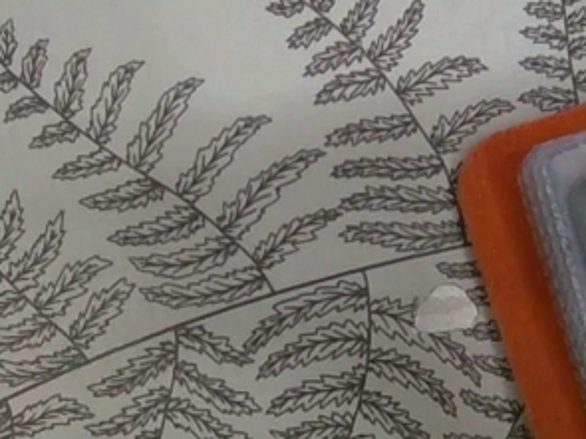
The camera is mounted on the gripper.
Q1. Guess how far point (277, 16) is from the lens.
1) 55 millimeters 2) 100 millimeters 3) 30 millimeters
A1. 2)

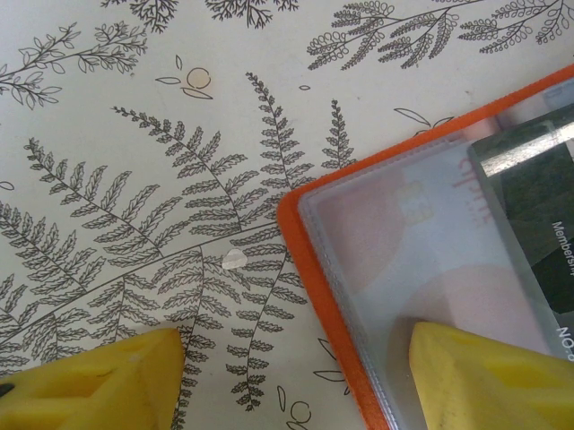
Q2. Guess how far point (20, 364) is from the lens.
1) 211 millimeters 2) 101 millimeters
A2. 2)

